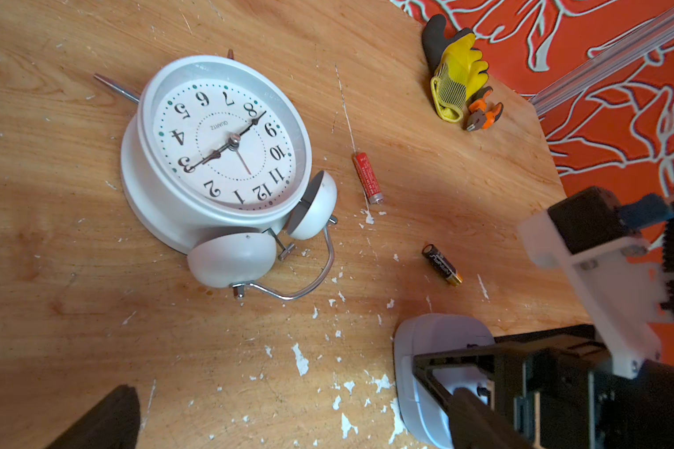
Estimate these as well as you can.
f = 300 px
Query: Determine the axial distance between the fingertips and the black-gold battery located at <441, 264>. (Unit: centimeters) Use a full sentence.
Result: In the gripper's forward direction, the gap from the tips to the black-gold battery located at <441, 264> measures 19.3 cm.
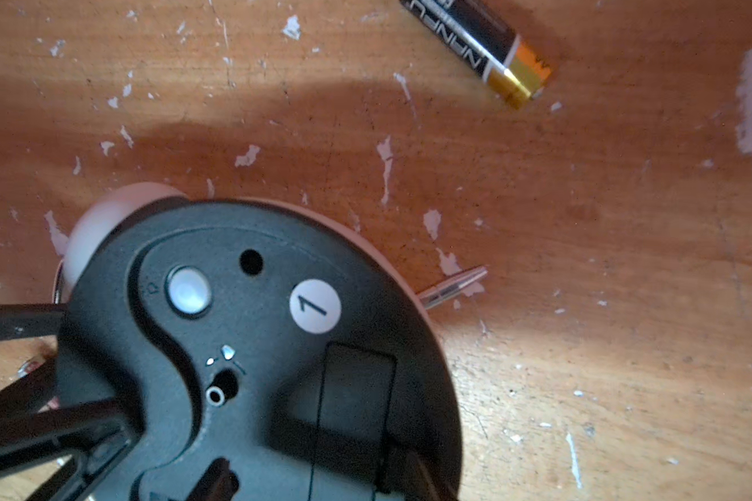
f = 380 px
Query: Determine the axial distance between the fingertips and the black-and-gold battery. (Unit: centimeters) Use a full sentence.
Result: In the gripper's forward direction, the gap from the tips to the black-and-gold battery measures 6.1 cm.
